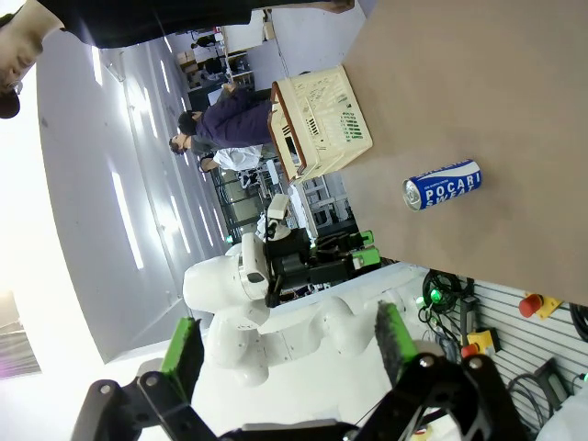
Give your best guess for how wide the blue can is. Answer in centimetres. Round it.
5 centimeters
